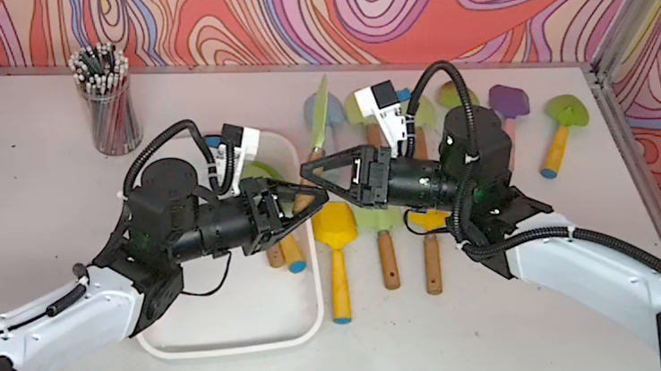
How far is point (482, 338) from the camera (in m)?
0.91
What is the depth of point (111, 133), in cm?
106.3
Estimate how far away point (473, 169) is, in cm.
65.6
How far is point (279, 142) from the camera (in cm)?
102.5
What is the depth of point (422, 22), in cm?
119.6
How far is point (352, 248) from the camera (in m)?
0.98
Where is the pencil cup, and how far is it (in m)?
(100, 69), 0.972 m
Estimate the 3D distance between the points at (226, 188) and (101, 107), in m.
0.38
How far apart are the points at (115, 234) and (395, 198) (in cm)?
30.7
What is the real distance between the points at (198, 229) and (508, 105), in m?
0.70
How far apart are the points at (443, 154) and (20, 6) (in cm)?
80.6
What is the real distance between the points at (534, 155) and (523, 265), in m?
0.52
